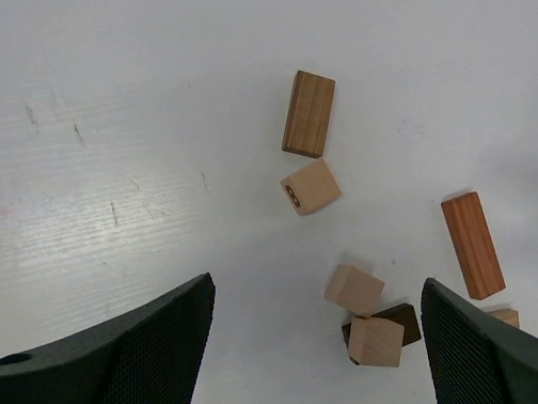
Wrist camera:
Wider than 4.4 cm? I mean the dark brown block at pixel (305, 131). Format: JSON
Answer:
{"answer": false}
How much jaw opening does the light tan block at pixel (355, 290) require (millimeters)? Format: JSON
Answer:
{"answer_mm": 38}
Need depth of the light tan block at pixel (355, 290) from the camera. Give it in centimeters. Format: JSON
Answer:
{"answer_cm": 30.4}
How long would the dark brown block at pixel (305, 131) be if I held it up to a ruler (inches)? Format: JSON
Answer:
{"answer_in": 2.4}
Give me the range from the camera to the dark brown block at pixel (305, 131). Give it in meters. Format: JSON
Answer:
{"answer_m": 0.310}
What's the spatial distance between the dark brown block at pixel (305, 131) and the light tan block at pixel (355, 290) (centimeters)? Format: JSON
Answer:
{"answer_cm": 12.2}
